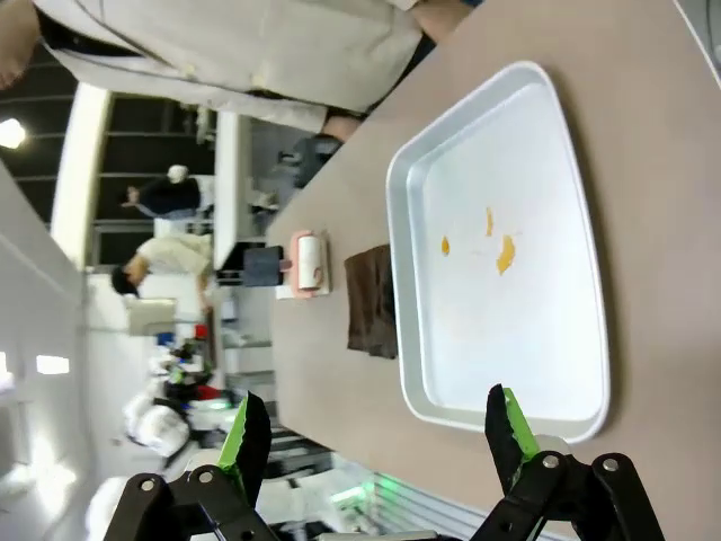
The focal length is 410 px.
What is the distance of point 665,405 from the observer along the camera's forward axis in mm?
246

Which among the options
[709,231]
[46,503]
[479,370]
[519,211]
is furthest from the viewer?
[46,503]

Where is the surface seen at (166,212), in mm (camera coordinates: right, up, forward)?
(-2034, 683, 3957)

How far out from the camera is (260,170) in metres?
4.194

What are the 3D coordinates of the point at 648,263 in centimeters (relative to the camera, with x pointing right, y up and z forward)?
(22.4, 1.1, 26.5)

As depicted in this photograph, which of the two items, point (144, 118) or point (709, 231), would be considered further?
point (144, 118)

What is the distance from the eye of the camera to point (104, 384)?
4743 millimetres

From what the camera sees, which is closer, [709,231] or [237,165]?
[709,231]

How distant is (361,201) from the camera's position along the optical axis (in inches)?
27.54

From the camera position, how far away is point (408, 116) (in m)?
0.568

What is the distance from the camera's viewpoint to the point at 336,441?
80.1 cm

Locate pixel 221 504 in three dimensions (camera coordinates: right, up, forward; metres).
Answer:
(-0.036, -0.058, 0.090)

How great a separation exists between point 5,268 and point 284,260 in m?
3.032

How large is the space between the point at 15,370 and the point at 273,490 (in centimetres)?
297.2

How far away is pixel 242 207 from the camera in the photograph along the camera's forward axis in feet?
6.660

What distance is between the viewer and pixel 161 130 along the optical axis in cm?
590.8

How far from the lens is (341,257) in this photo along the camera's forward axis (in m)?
0.769

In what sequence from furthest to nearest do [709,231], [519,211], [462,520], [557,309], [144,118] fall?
[144,118] > [462,520] > [519,211] > [557,309] > [709,231]

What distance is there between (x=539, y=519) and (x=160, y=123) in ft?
23.675

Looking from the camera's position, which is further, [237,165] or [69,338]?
[69,338]

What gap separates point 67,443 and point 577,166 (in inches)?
193.30

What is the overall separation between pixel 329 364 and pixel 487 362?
44.8 centimetres

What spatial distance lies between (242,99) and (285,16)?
0.671 feet
